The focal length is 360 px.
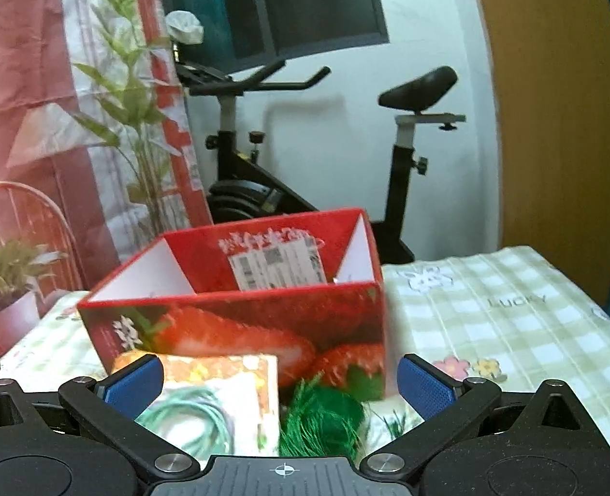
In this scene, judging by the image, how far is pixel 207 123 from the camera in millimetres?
1254

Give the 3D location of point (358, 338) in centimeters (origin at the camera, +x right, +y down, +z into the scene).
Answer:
(4.5, 7.6, 29.6)

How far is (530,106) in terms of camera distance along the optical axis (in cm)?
55.1

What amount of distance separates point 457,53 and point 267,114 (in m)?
0.77

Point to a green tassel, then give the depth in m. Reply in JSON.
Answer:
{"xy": [322, 420], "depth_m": 0.251}

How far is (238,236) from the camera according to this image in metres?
0.51

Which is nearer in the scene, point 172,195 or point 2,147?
point 2,147

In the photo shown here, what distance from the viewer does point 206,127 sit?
49.41 inches

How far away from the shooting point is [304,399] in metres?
0.28

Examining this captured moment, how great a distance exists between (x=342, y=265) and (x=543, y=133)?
480 mm

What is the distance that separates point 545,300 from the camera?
0.41 meters

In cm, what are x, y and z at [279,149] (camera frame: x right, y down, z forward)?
(-10.0, -39.5, 141.6)

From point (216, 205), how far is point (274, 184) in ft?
0.75

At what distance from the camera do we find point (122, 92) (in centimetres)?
82.2

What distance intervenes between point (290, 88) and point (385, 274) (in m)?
0.94

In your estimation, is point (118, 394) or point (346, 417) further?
point (346, 417)

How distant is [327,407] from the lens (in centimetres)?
26.3

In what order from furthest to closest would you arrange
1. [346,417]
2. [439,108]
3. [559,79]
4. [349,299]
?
[439,108]
[559,79]
[349,299]
[346,417]
